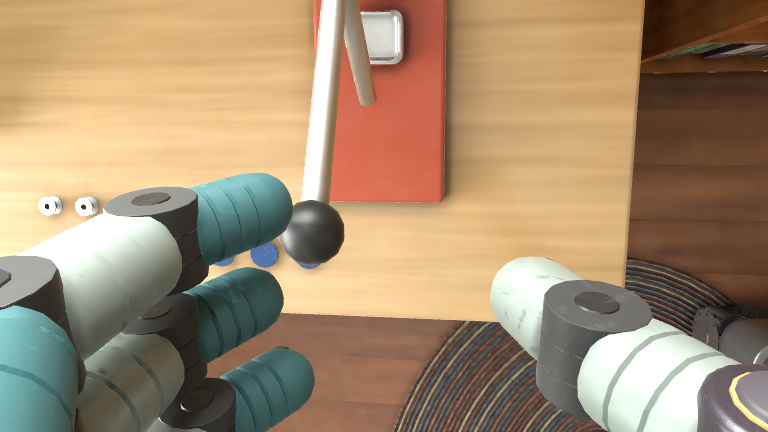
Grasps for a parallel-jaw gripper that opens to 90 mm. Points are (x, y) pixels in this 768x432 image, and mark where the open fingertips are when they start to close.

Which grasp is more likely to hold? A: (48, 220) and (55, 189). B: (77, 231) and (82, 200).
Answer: A

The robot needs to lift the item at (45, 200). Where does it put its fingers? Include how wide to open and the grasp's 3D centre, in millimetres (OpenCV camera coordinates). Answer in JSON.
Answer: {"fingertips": [[48, 187], [58, 222]], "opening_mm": 41, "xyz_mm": [-378, -12, 608]}

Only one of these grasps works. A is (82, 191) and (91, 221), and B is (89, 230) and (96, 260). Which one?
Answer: A

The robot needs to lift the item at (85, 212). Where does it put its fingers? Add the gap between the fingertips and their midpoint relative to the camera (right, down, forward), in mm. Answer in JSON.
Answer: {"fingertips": [[84, 188], [94, 223]], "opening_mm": 41, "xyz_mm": [-334, -11, 602]}

